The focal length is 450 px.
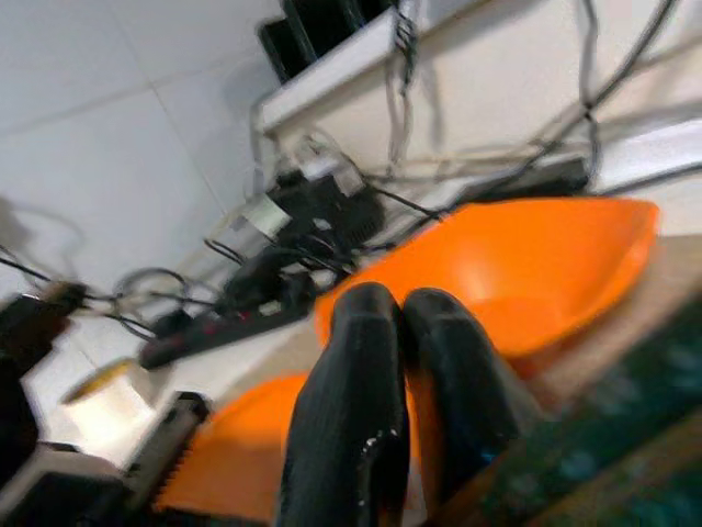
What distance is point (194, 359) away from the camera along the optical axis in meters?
0.520

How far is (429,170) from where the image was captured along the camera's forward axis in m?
0.554

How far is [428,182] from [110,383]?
42.3 centimetres

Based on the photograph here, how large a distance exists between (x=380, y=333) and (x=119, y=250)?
656mm

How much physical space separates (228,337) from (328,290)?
128mm

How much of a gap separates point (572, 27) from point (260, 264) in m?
0.366

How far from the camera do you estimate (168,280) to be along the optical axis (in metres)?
0.671

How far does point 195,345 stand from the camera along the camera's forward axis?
1.706 ft

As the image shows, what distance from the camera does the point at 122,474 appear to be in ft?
0.411

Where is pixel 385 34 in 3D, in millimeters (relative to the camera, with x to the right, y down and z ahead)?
(38, -243, 475)

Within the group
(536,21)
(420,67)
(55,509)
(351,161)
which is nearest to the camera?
(55,509)

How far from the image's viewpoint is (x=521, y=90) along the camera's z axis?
42.8 cm

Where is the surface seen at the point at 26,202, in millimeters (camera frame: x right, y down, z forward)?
(-419, -74, 570)

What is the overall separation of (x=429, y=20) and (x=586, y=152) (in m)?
0.196

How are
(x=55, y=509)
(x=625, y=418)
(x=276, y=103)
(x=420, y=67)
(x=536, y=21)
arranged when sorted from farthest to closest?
(x=276, y=103), (x=420, y=67), (x=536, y=21), (x=55, y=509), (x=625, y=418)

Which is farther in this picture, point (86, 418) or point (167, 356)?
point (167, 356)

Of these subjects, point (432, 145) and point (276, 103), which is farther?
point (276, 103)

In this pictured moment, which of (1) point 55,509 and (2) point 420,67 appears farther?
(2) point 420,67

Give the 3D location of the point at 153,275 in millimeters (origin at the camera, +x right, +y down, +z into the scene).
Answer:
(-296, 23, 661)

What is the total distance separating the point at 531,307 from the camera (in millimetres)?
283

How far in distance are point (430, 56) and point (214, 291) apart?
1.535 ft

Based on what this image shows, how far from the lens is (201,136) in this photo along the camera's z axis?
2.323 ft

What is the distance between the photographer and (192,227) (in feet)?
2.286
